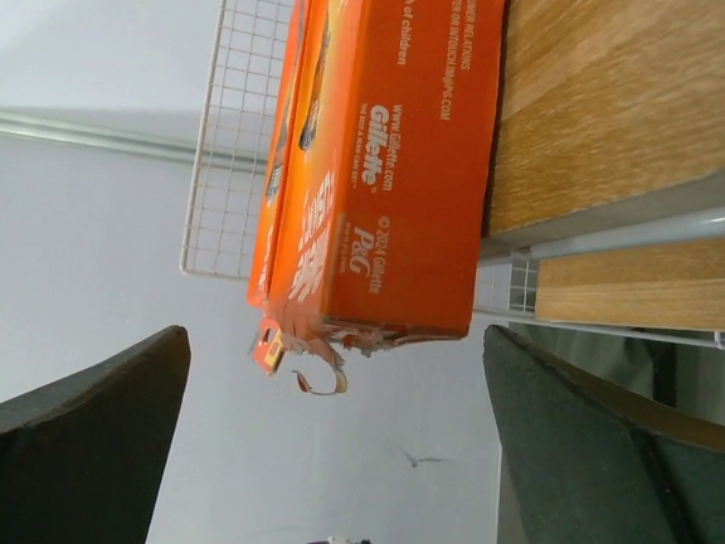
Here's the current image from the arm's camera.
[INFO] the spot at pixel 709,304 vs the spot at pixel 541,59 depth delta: 5.7 inches
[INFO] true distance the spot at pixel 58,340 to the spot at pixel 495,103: 31.4 inches
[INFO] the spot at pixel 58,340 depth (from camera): 28.0 inches
